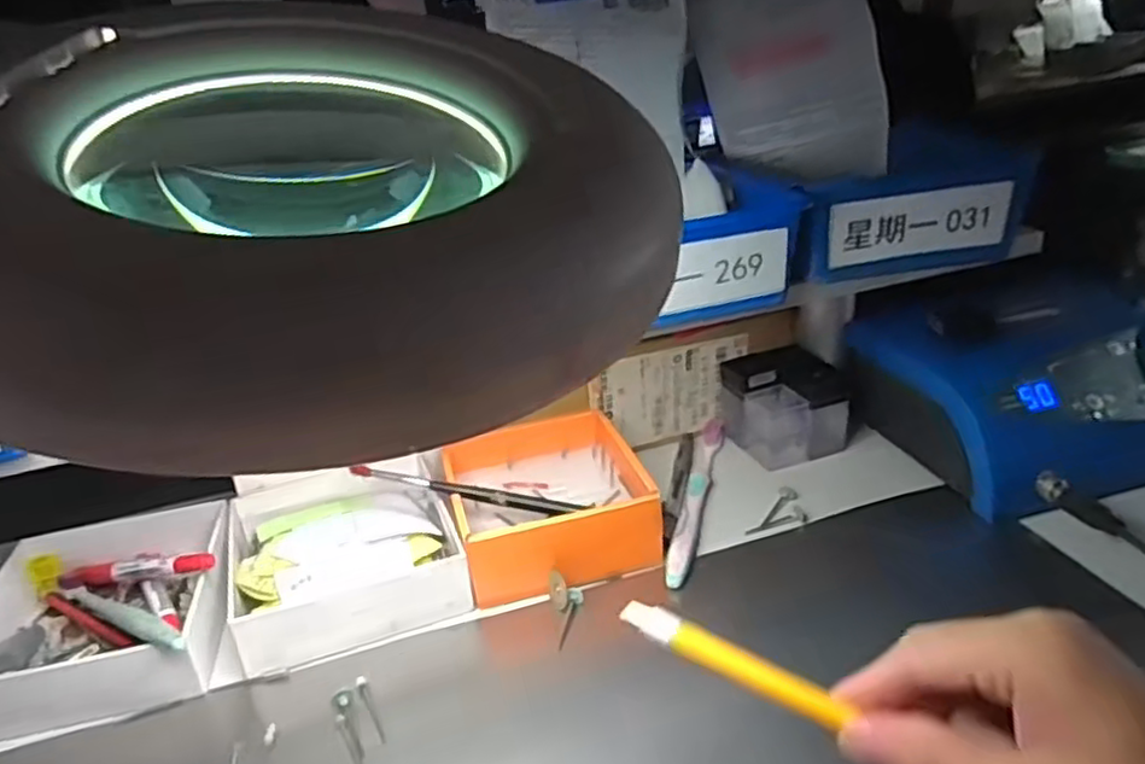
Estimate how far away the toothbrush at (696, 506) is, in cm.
52.4
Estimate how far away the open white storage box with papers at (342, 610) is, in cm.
49.3
